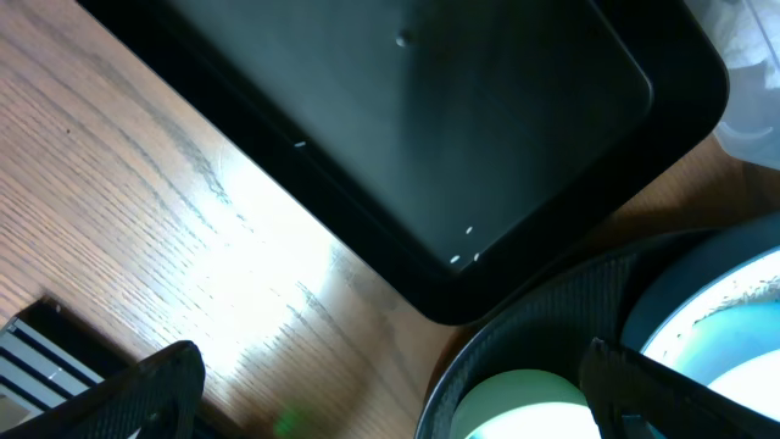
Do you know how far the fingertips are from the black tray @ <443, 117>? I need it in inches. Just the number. 6.5
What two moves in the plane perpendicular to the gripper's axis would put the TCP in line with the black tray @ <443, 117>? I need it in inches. right: 1.1, up: 1.0
